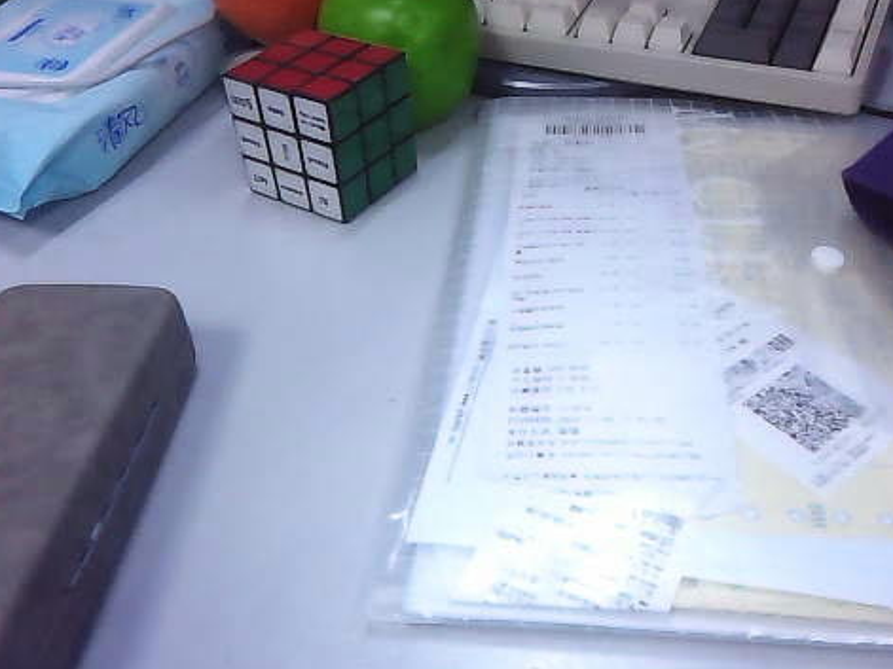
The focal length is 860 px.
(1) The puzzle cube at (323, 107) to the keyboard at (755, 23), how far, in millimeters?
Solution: My estimate is 226 millimeters.
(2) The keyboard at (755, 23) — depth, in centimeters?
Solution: Roughly 43.3 centimeters from the viewpoint.
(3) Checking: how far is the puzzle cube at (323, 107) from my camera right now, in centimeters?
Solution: Estimated at 35.3 centimeters.
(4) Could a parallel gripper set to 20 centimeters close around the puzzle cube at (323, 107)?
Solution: yes
